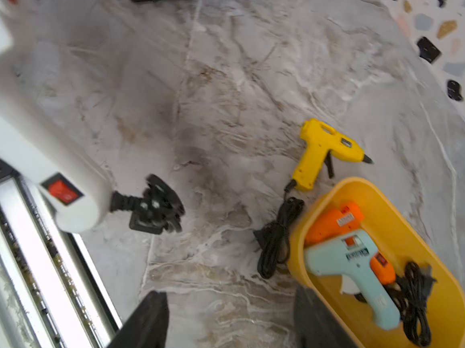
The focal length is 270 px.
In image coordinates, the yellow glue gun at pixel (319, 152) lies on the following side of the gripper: right.
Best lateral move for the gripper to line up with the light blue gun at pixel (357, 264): right.
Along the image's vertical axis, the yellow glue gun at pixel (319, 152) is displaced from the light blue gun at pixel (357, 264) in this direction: up.
